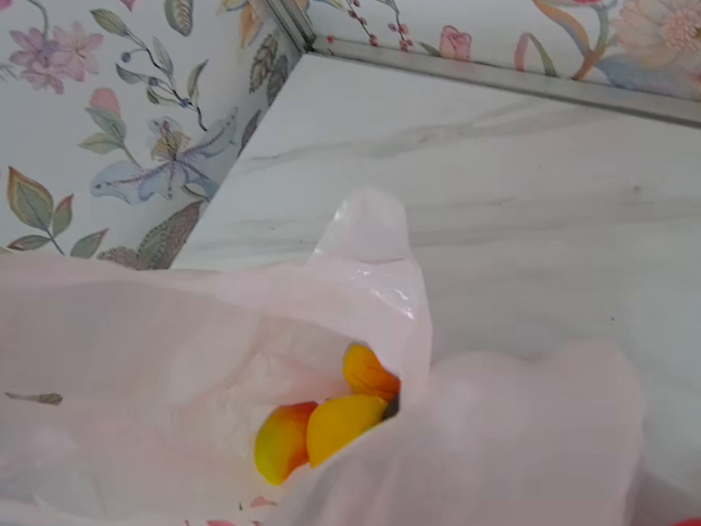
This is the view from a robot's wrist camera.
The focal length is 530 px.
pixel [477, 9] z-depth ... 23.1 inches.
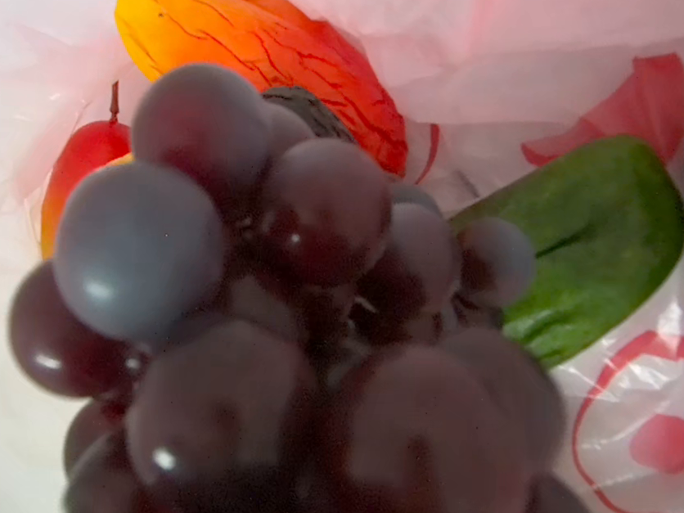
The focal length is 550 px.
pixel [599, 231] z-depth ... 5.3 inches.
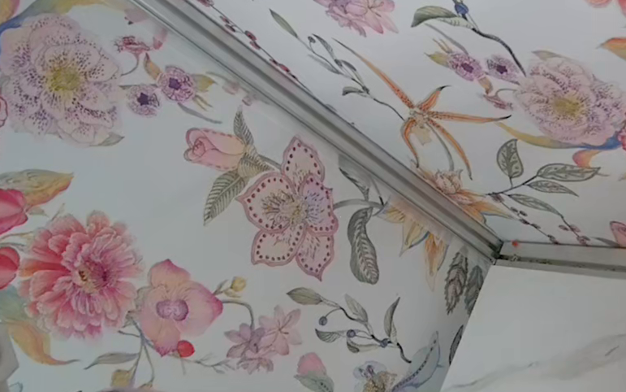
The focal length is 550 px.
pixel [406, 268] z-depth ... 32.3 inches.
